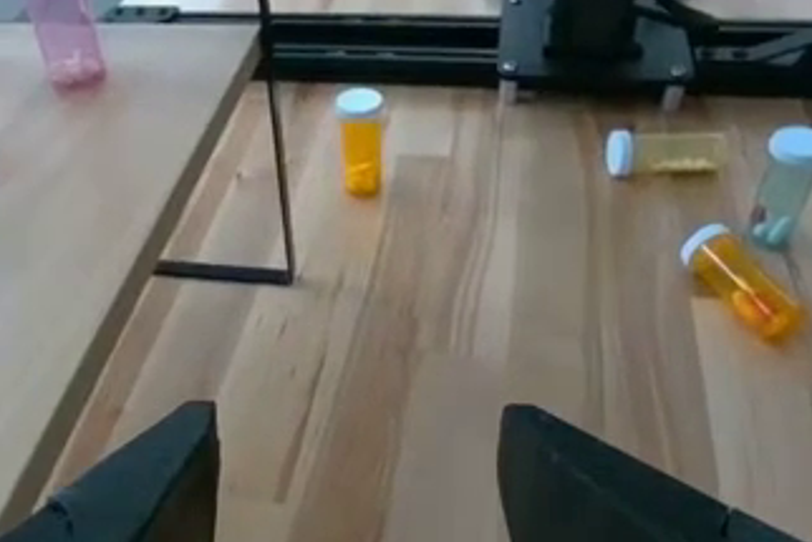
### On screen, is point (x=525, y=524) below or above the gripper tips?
Below.

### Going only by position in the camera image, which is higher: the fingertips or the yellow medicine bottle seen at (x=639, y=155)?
The yellow medicine bottle seen at (x=639, y=155).

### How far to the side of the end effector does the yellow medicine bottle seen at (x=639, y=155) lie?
0.194 m right.

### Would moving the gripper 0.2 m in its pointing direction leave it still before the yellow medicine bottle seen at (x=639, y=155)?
Yes.

